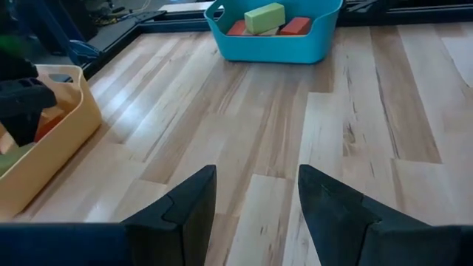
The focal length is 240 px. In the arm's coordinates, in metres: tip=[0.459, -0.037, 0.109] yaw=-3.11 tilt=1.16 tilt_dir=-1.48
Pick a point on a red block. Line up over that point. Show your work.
Red block: pixel (298, 26)
Spot straight below the gripper: (274, 264)
Error right in the image: about 0.080 m
Error up in the image: about 0.341 m
Image right, in the arm's axes = (cos(yaw), sin(yaw)) = (cos(-3.11), sin(-3.11)) = (-1.000, -0.032)
Image up, in the arm's axes = (-sin(yaw), cos(yaw)) = (0.032, -1.000)
Move = error right * image right + error up * image up = 0.080 * (-1.000, -0.032) + 0.341 * (0.032, -1.000) = (-0.069, -0.344) m
New position = tip + move = (0.459, -0.037) + (-0.069, -0.344) = (0.390, -0.381) m
Distance to move = sqrt((-0.069)^2 + (-0.344)^2) = 0.351 m
Already lined up (within 0.02 m)? 0.351 >= 0.02, so no
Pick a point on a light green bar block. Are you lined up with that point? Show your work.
Light green bar block: pixel (264, 18)
Spot straight below the gripper: (274, 264)
Error right in the image: about 0.027 m (measured parallel to the ground, though from here the point appears left of the landing spot)
Error up in the image: about 0.345 m
Image right, in the arm's axes = (cos(yaw), sin(yaw)) = (cos(-3.11), sin(-3.11)) = (-1.000, -0.032)
Image up, in the arm's axes = (-sin(yaw), cos(yaw)) = (0.032, -1.000)
Move = error right * image right + error up * image up = 0.027 * (-1.000, -0.032) + 0.345 * (0.032, -1.000) = (-0.016, -0.346) m
New position = tip + move = (0.459, -0.037) + (-0.016, -0.346) = (0.443, -0.383) m
Distance to move = sqrt((-0.016)^2 + (-0.346)^2) = 0.346 m
Lined up (within 0.02 m)? 0.346 >= 0.02, so no
